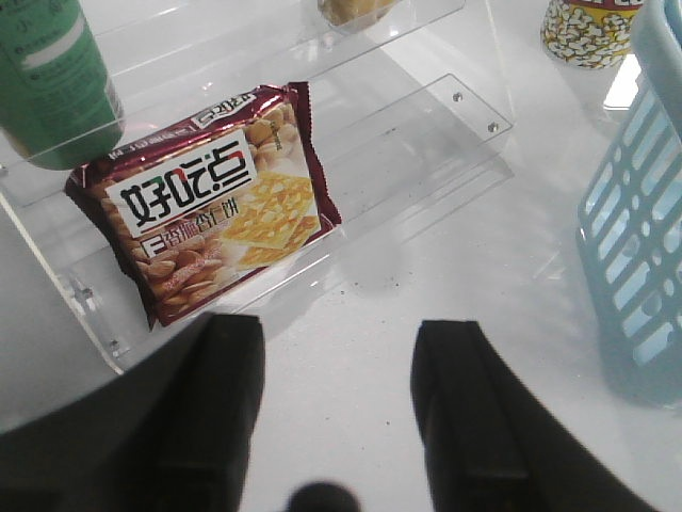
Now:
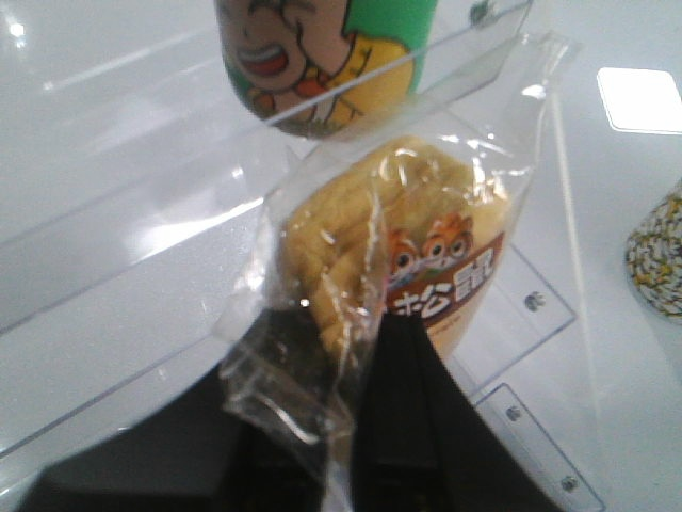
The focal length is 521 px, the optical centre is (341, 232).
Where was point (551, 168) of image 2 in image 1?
out of view
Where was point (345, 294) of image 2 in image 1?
out of view
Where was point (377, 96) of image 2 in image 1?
out of view
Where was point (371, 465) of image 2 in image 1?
on the gripper
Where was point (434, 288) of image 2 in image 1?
out of view
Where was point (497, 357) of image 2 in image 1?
[449, 85]
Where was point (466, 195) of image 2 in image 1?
out of view
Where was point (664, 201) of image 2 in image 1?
out of view
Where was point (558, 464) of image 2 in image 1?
[487, 132]
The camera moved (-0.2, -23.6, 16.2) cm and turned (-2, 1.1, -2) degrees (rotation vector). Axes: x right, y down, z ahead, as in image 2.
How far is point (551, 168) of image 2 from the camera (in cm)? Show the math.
In image 1: out of view, so can't triangulate
Estimated depth ≈ 42.0 cm
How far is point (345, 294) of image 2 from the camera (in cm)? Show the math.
In image 1: out of view, so can't triangulate
Estimated depth ≈ 10.2 cm
